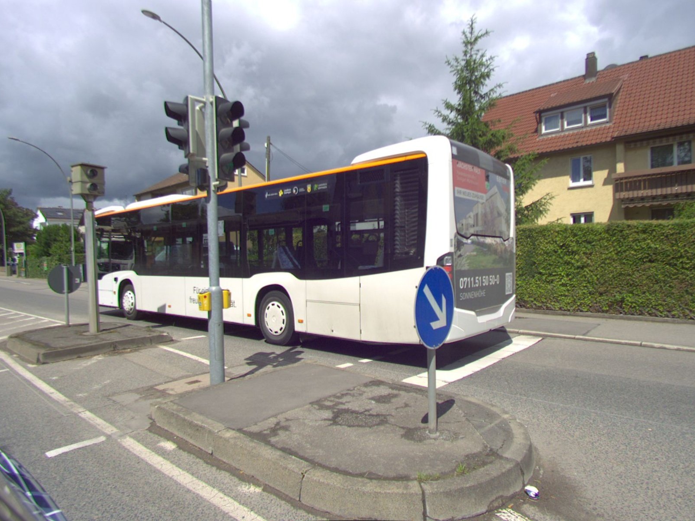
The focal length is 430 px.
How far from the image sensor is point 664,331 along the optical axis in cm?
759

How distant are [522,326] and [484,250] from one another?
1.53 m

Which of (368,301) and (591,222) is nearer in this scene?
(368,301)

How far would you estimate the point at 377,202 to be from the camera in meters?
8.47

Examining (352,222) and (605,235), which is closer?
(352,222)

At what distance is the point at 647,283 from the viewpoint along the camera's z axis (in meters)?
8.79

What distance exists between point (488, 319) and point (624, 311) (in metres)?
5.84

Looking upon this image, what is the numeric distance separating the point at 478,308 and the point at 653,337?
4.15 m

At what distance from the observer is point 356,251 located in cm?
844

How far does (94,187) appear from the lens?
323 inches

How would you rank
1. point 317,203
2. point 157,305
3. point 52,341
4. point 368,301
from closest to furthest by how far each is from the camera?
point 368,301 → point 317,203 → point 52,341 → point 157,305

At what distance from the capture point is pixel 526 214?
20.3 feet

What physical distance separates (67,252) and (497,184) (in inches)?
1574

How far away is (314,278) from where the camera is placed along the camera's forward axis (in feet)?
22.4

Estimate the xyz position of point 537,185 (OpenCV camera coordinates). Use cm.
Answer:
(301, -115, 673)

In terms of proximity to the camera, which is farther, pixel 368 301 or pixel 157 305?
pixel 157 305

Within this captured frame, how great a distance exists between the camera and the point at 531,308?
6.30m

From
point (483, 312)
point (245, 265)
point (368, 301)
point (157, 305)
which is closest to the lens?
point (483, 312)

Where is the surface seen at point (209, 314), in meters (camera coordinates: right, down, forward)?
(-2.77, 1.04, 8.82)

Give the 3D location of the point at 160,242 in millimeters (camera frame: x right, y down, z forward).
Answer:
(-4851, -469, 11416)

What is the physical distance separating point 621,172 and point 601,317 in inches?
473

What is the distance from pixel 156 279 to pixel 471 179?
7905mm

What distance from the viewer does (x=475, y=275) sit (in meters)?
5.13
